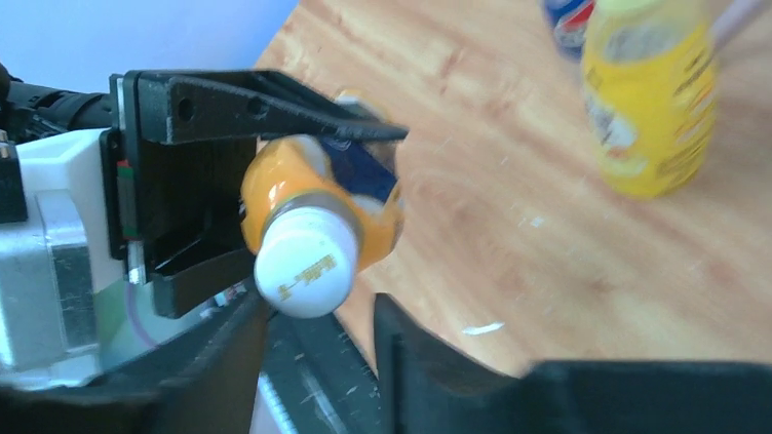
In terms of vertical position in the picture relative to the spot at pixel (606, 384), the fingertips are further up.
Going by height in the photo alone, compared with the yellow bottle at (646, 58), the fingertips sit lower.
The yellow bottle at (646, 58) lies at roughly 8 inches from the camera.
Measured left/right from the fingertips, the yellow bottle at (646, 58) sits 6 inches to the right.
